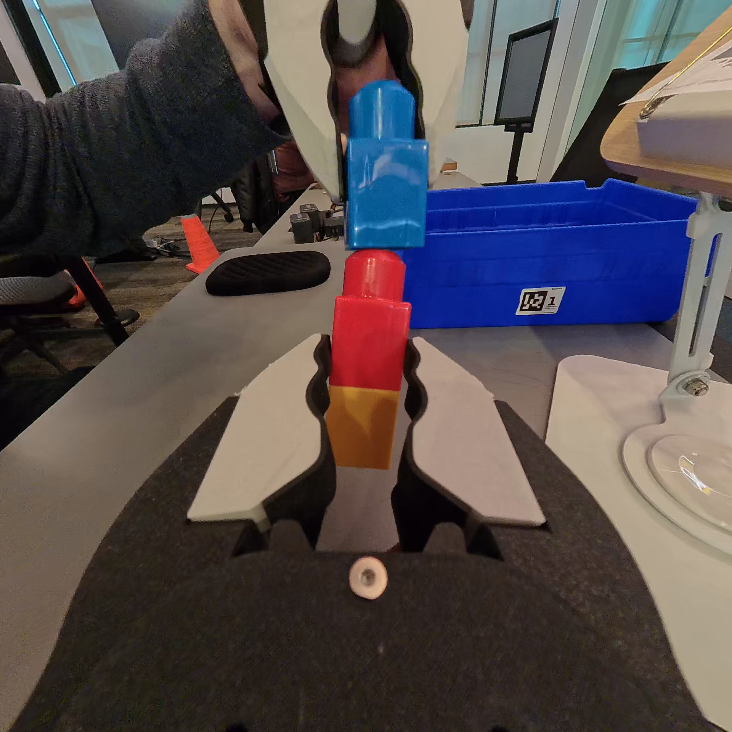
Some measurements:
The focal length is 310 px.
The point at x=506, y=341 is at a depth of 12.2 inches.
Along the camera's viewing axis, the point at x=206, y=628 is 1.7 inches out.
The straight-line distance between the point at x=656, y=52 and the point at x=90, y=88 is 237.8 inches.
Of the point at x=90, y=88 and the point at x=656, y=52, the shallower in depth is the point at x=90, y=88.
The point at x=506, y=341 lies at a distance from the point at x=725, y=403 of about 6.2 inches.
Of the point at x=725, y=403 and the point at x=361, y=523, the one sitting further away is the point at x=725, y=403.
